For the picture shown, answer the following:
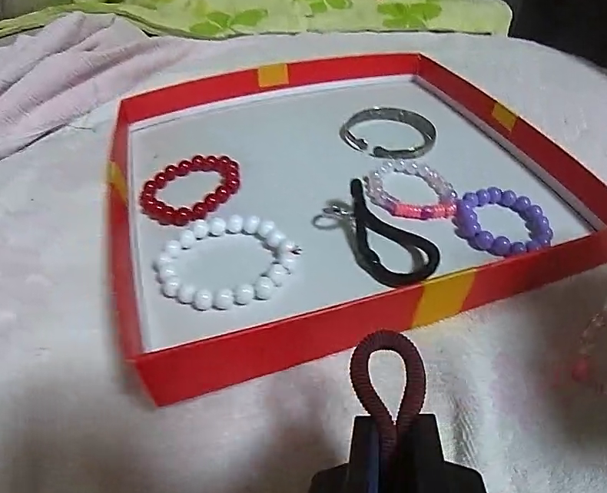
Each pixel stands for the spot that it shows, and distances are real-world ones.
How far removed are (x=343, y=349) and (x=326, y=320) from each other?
0.079 feet

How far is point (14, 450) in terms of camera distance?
6.27 inches

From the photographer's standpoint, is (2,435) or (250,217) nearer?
(2,435)

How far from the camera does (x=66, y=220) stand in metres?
0.28

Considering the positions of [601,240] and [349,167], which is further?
[349,167]

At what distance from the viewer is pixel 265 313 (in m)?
0.20

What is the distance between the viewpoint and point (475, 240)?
23.2 centimetres

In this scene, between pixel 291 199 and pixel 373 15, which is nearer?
pixel 291 199

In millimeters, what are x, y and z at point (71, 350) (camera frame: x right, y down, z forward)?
(-111, 44, 200)

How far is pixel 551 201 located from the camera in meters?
0.27

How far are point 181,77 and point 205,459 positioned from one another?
1.396 ft

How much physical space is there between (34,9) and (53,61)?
0.52 m

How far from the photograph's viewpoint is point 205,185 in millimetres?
283

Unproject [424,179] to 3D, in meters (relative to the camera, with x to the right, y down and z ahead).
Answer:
(0.073, -0.042, 0.280)

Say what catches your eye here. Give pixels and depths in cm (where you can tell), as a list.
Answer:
- black strap (388,250): 23.3 cm
- red beads (190,186): 28.3 cm
- purple beads (503,221): 25.1 cm
- silver bangle (388,131)
- pale pink bracelet (412,193)
- white beads (227,273): 22.4 cm

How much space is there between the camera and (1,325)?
0.698ft

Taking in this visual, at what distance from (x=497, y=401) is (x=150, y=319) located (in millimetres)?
153

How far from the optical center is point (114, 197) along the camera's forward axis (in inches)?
9.42
